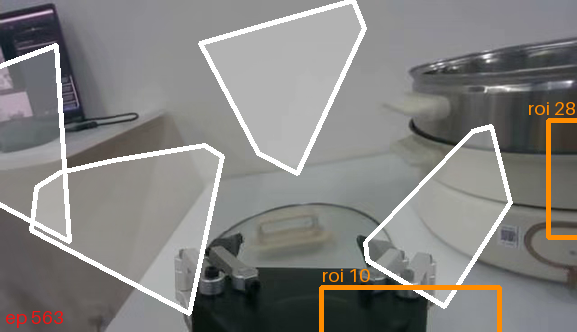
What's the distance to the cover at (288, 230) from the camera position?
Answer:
40.0cm or so.
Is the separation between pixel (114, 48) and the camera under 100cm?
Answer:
yep
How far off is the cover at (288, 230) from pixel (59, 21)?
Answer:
About 71.1cm.
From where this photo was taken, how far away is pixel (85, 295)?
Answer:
Approximately 89.9cm.
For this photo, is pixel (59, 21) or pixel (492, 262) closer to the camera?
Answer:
Pixel (492, 262), I think.
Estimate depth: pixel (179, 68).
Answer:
68.8cm.
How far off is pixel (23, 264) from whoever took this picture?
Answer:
The depth is 86.7cm.
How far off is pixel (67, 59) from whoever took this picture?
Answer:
65.0cm, roughly.
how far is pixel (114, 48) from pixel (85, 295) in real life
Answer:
Roughly 73.1cm.
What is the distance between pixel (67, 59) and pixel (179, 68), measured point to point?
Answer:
Close to 24.0cm.
